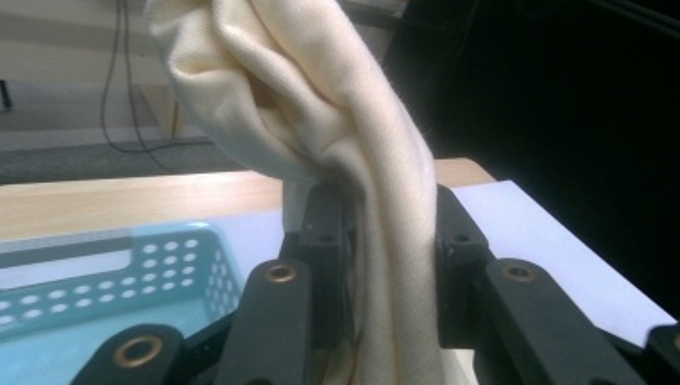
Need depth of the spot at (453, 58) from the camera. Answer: 1.507 m
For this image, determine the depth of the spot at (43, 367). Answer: 0.268 m
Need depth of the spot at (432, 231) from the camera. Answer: 0.086 m
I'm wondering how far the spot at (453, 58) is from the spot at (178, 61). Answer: 1.571 m
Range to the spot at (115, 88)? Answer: 1.453 m
